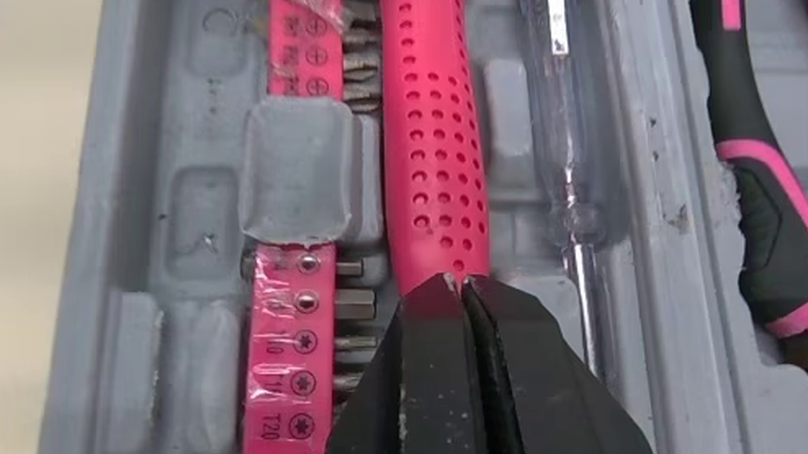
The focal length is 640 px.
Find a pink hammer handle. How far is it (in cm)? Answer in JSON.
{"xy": [435, 126], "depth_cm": 13.4}
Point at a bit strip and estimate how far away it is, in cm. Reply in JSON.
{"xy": [298, 44], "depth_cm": 14.3}
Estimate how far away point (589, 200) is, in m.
0.138
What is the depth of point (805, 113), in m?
0.151
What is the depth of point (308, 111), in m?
0.135
